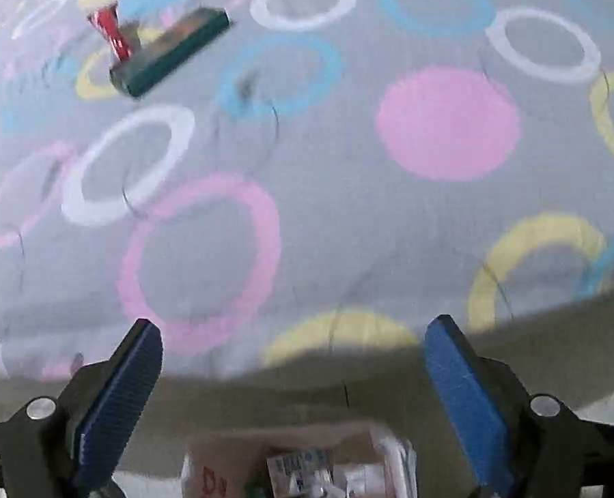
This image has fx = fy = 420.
the depth at the spot at 356,356? Report lengths in m. Answer in JSON. Answer: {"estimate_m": 0.216}
Has the wrapper at 111,33 got more than 0.18 m of space between it and the camera? Answer in JSON. Answer: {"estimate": true}
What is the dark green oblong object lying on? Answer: The circle-patterned fabric
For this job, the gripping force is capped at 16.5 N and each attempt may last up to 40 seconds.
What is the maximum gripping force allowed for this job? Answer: The gripping force is capped at 16.5 N.
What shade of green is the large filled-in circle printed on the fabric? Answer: It's pink, not green
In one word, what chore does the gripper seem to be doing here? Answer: Tidying
